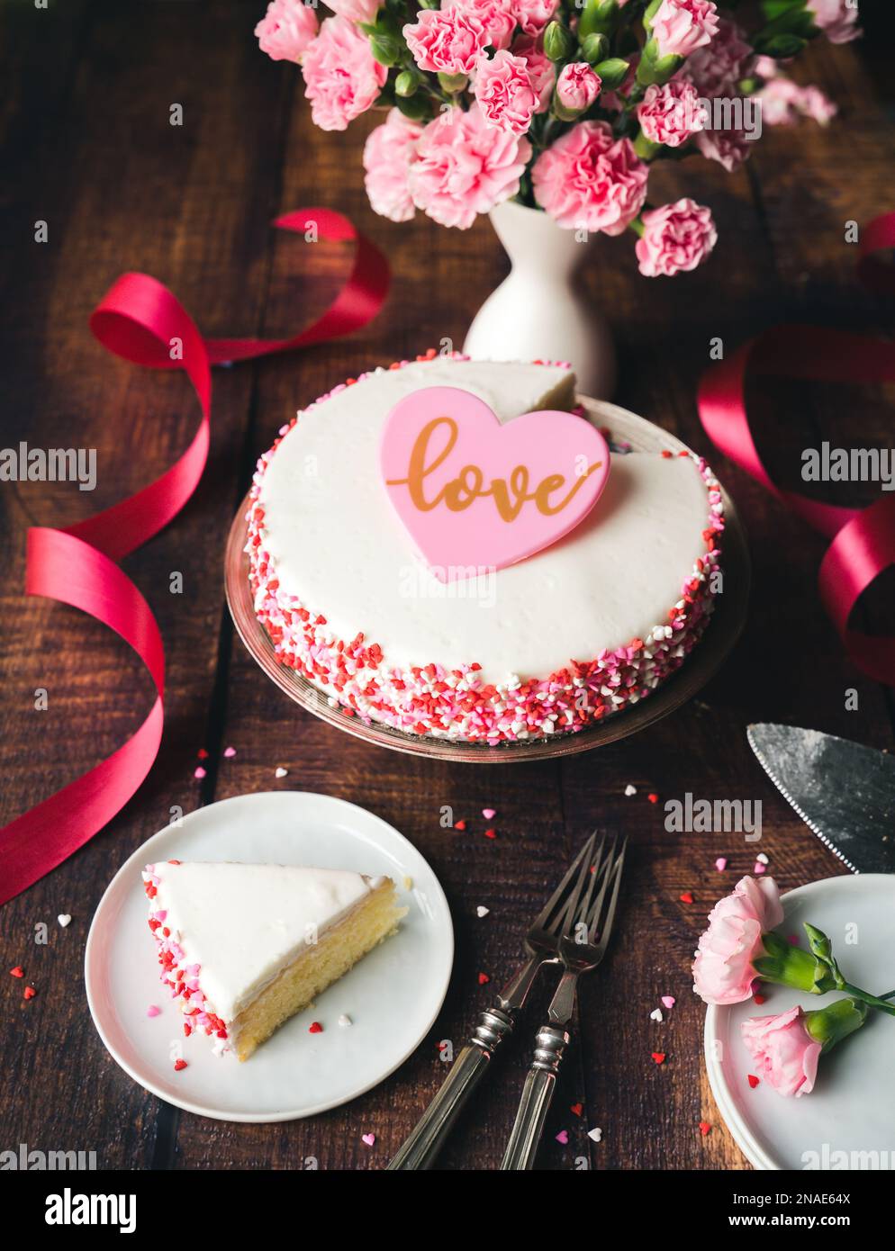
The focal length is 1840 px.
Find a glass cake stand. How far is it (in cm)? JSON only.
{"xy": [536, 748], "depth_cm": 82.4}
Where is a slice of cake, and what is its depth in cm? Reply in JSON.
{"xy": [260, 939], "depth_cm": 77.4}
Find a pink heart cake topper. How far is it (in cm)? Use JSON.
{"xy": [487, 480], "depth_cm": 85.8}
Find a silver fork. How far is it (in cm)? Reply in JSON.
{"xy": [493, 1022], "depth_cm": 77.9}
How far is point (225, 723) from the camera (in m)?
0.900
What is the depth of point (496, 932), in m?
0.823
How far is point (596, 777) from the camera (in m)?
0.882
